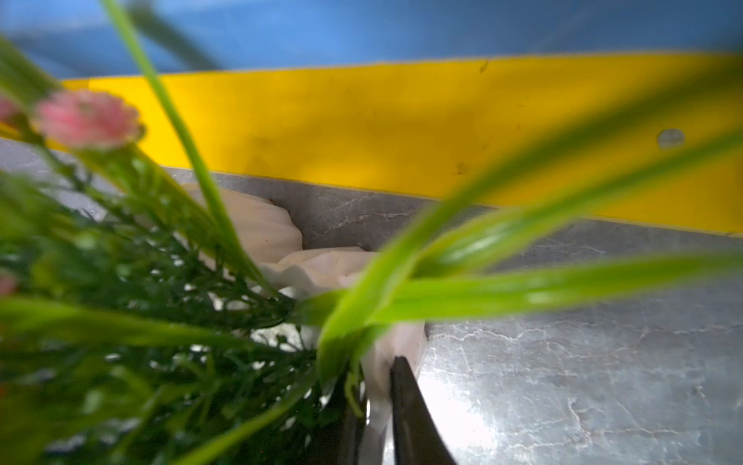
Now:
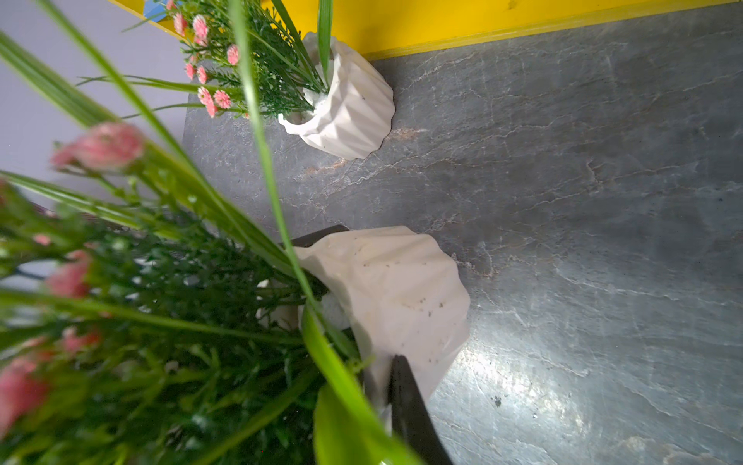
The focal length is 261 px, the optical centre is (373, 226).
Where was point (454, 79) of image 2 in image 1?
[387, 240]
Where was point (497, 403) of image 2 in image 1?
out of view
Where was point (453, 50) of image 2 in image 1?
[383, 198]
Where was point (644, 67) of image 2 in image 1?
[624, 289]
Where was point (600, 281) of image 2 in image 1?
out of view
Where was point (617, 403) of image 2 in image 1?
out of view
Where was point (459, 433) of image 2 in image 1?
out of view
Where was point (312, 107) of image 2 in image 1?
hidden
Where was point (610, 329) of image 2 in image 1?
out of view
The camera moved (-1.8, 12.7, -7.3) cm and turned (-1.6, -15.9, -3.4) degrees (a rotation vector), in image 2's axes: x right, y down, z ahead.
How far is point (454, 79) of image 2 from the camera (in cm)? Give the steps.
Same point in image 1: (387, 240)
Lens distortion: small, but non-square pixels can throw off triangulation
Depth by eye ≈ 23.1 cm
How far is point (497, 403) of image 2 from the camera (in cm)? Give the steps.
Same point in image 1: out of view, so can't triangulate
Depth by eye ≈ 20.1 cm
